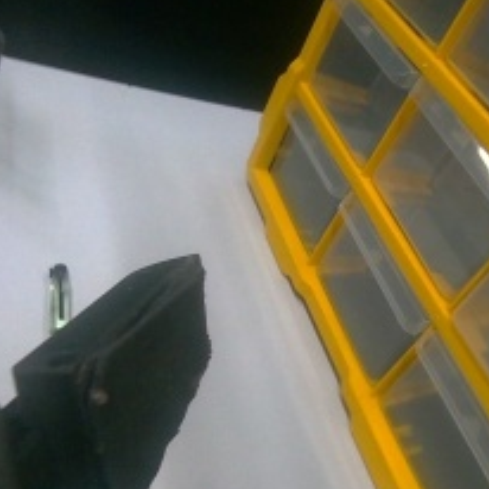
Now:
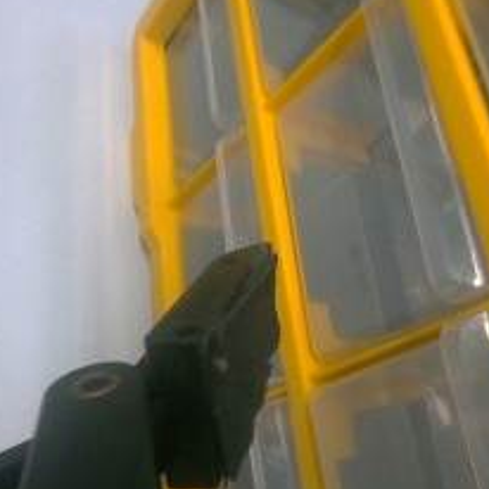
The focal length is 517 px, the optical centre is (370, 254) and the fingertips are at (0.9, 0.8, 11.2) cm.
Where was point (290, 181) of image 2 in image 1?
[395, 212]
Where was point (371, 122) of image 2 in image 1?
[425, 169]
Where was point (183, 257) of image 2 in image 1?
[329, 296]
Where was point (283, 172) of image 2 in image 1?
[388, 207]
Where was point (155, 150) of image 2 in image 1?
[288, 234]
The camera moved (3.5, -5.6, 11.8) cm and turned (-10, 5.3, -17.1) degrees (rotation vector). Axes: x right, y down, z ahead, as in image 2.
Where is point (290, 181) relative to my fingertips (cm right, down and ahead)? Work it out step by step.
Match in image 1: (395, 212)
Lens distortion: small
Corrected for the turn = (395, 212) rotated by (10, -5.3, 17.1) degrees = (373, 123)
Disparity in x = 373 - 290 = 83 px
Pixels from centre = 373 - 370 = 3 px
Depth = (focal length · move right - pixels from centre · move ahead) / disparity = (517 · 3.5 - 3 · 11.8) / 83 = (1809.5 - 35.4) / 83 = 1774.1 / 83 = 21.4 cm
Right of the camera = (x - centre x) · depth / focal length = (290 - 370) · 21.4 / 517 = -3.3 cm
Down from the camera = (y - centre y) · depth / focal length = (181 - 254) · 21.4 / 517 = -3.0 cm
From the fingertips = (right, down, depth) - fingertips = (-3.3, -3.0, 21.4) - (0.9, 0.8, 11.2) = (-4.2, -3.8, 10.2) cm
Would the fingertips close on that exact spot? no
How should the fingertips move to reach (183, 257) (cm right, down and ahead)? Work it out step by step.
Match in image 1: (329, 296)
Lens distortion: small
Corrected for the turn = (329, 296) rotated by (10, -5.3, 17.1) degrees = (284, 185)
Disparity in x = 284 - 183 = 101 px
Pixels from centre = 284 - 370 = -86 px
Depth = (focal length · move right - pixels from centre · move ahead) / disparity = (517 · 3.5 - (-86) · 11.8) / 101 = (1809.5 - (-1014.8)) / 101 = 2824.3 / 101 = 28.0 cm
Right of the camera = (x - centre x) · depth / focal length = (183 - 370) · 28.0 / 517 = -10.1 cm
Down from the camera = (y - centre y) · depth / focal length = (257 - 254) · 28.0 / 517 = 0.2 cm
From the fingertips = (right, down, depth) - fingertips = (-10.1, 0.2, 28.0) - (0.9, 0.8, 11.2) = (-11.0, -0.6, 16.8) cm
Would the fingertips close on that exact spot? no
